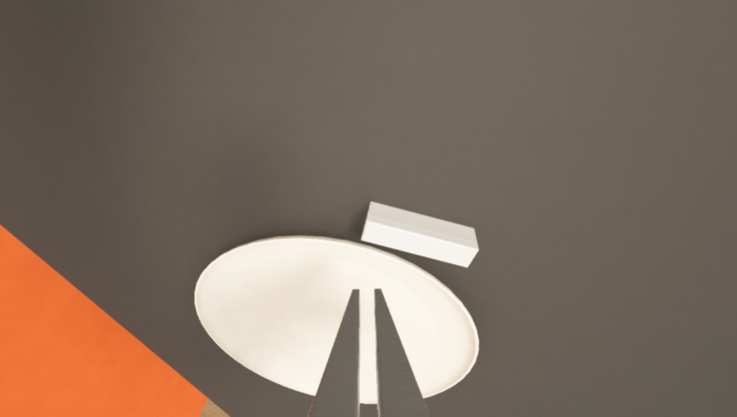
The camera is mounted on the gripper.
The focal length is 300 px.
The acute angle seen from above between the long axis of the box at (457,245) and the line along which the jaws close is 13°.
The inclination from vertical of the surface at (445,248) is 89°.
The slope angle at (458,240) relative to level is 89°.
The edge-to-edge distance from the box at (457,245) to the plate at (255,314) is 0.8 centimetres.
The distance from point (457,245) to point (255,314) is 21.7 centimetres.
